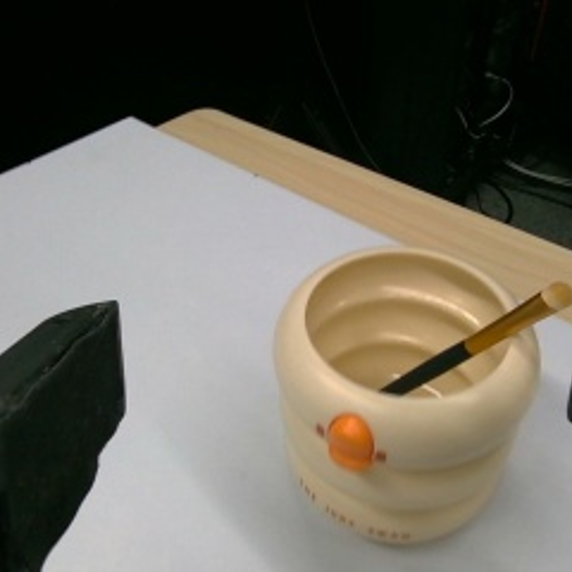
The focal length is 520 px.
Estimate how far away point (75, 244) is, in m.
0.413
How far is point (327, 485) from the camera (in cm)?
21.8
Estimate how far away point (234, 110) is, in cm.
129.7
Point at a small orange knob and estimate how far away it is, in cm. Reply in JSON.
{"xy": [353, 439], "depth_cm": 17.2}
